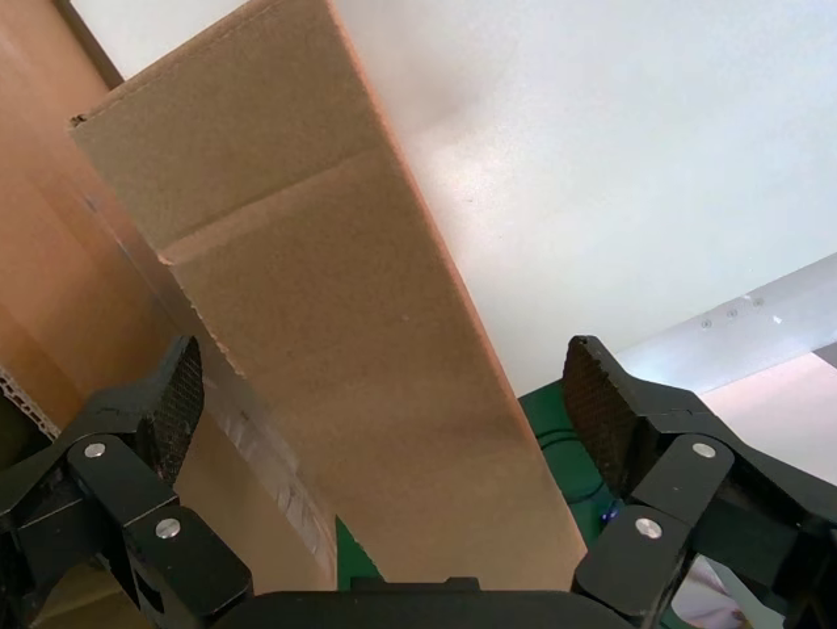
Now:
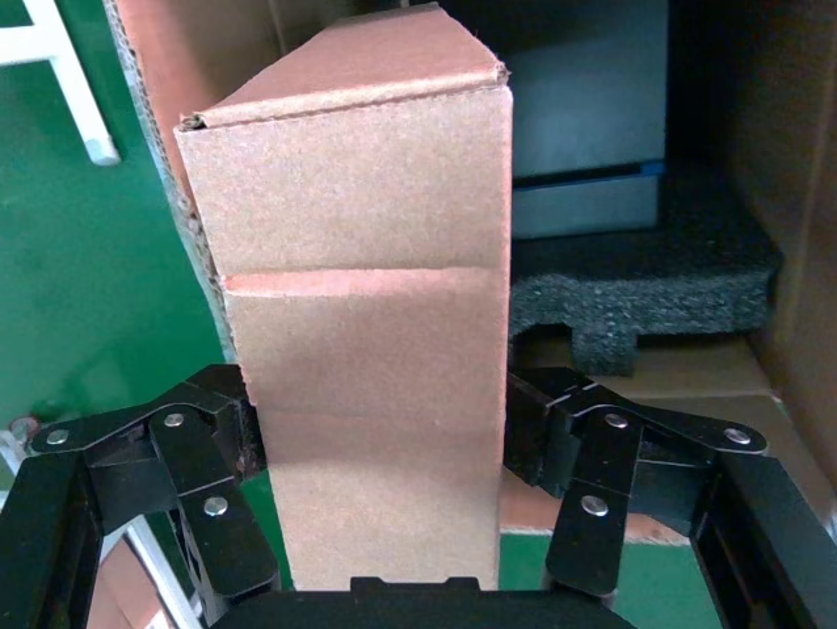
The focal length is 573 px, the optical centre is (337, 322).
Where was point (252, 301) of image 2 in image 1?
moved
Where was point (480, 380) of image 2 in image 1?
moved
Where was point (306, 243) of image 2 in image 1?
moved
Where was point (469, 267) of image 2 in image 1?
moved
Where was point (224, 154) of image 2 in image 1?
moved
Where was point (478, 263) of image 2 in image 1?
moved
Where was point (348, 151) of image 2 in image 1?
moved
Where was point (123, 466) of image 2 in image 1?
on the gripper
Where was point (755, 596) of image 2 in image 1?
on the gripper
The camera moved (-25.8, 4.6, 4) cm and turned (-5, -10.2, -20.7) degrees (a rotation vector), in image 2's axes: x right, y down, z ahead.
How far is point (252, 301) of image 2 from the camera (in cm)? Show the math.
Same point in image 1: it moved, so can't triangulate
Estimated depth ≈ 11.8 cm
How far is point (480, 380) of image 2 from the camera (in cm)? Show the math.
Same point in image 1: it moved, so can't triangulate
Estimated depth ≈ 11.7 cm
